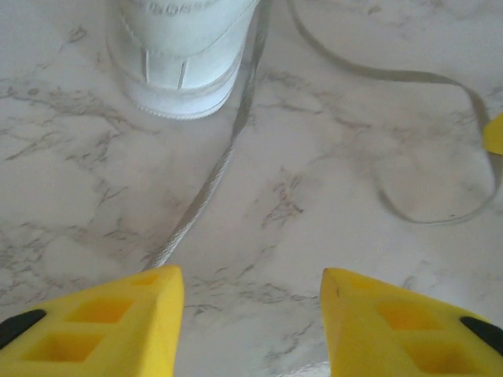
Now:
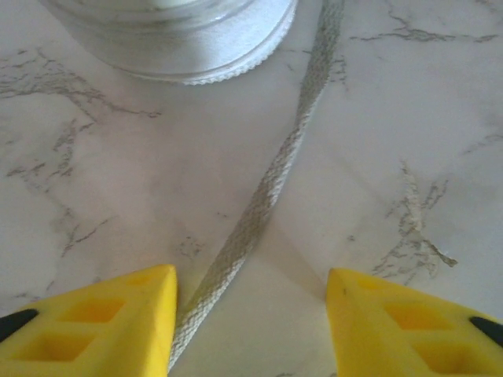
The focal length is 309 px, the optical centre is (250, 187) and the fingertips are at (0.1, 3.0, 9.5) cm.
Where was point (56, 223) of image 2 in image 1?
[96, 187]
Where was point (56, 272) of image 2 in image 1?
[95, 214]
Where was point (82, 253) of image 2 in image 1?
[112, 204]
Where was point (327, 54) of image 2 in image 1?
[246, 111]
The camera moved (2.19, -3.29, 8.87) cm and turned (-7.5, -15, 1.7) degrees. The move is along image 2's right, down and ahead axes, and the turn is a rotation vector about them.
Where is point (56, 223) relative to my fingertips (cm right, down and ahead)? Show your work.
Match in image 1: (96, 187)
Lens distortion: small
With the camera's turn undone = (96, 187) rotated by (7.5, 15, -1.7) degrees = (186, 151)
Parallax in x = 186 - 56 = 130 px
Pixels from centre = 186 - 250 = -64 px
Depth = (focal length × move right - pixels from centre × move ahead) / parallax = (309 × 2.19 - (-64) × 8.87) / 130 = (676.71 - (-567.68)) / 130 = 1244.39 / 130 = 9.6 cm
Right of the camera = (x - centre x) × depth / focal length = (56 - 250) × 9.6 / 309 = -6.0 cm
Down from the camera = (y - centre y) × depth / focal length = (223 - 187) × 9.6 / 309 = 1.1 cm
From the fingertips = (right, down, depth) - fingertips = (-6.0, 1.1, 9.6) - (0.1, 3.0, 9.5) = (-6.1, -1.9, 0.1) cm
Between the fingers? no
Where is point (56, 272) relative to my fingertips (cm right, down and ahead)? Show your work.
Match in image 1: (95, 214)
Lens distortion: small
With the camera's turn undone = (95, 214) rotated by (7.5, 15, -1.7) degrees = (187, 176)
Parallax in x = 187 - 56 = 131 px
Pixels from centre = 187 - 250 = -63 px
Depth = (focal length × move right - pixels from centre × move ahead) / parallax = (309 × 2.19 - (-63) × 8.87) / 131 = (676.71 - (-558.81)) / 131 = 1235.52 / 131 = 9.4 cm
Right of the camera = (x - centre x) × depth / focal length = (56 - 250) × 9.4 / 309 = -5.9 cm
Down from the camera = (y - centre y) × depth / focal length = (272 - 187) × 9.4 / 309 = 2.6 cm
From the fingertips = (right, down, depth) - fingertips = (-5.9, 2.6, 9.4) - (0.1, 3.0, 9.5) = (-6.0, -0.4, -0.1) cm
Between the fingers? no
